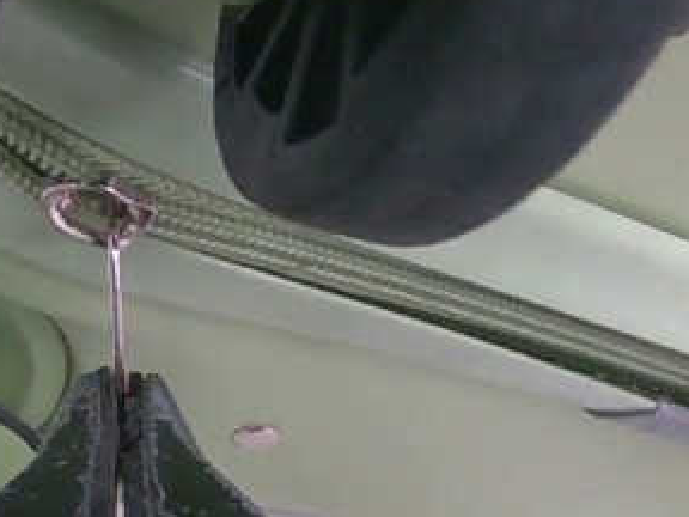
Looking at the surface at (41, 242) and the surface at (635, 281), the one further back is the surface at (635, 281).
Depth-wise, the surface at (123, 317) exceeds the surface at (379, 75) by 10.7cm.
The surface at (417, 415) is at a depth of 21.3cm.
